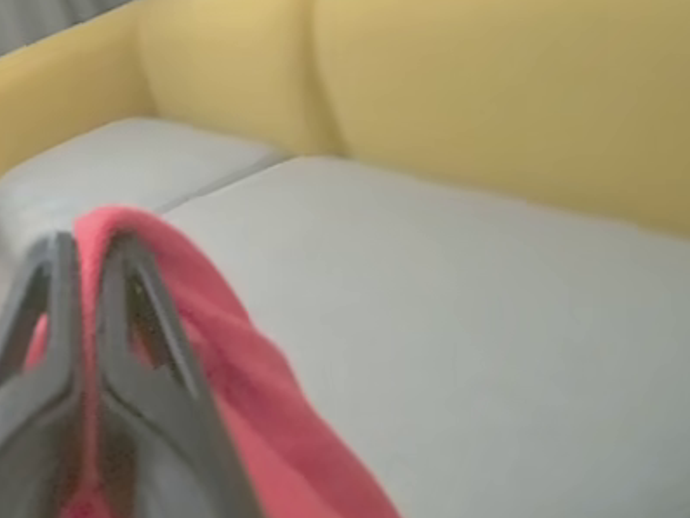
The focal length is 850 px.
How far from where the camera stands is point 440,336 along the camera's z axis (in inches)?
35.31

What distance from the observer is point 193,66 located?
224.2 centimetres

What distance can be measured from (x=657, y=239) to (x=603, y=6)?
259 mm

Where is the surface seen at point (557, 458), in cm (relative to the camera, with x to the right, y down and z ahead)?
(15.1, 14.8, 72.0)

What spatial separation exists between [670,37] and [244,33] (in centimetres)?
107.5

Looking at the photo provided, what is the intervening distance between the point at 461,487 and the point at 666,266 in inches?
14.19

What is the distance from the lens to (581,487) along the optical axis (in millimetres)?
695

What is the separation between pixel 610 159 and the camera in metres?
1.117

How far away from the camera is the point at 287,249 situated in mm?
1221

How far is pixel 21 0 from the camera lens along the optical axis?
3347mm

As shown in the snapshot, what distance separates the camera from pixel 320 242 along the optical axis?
120.3cm

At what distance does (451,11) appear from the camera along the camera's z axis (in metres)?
1.258

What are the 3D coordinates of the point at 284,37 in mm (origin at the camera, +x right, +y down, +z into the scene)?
(-115, -444, 1725)

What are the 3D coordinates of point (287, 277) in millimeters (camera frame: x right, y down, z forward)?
(-73, 24, 1129)

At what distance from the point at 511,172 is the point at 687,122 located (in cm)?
32.0

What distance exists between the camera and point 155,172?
1890 mm
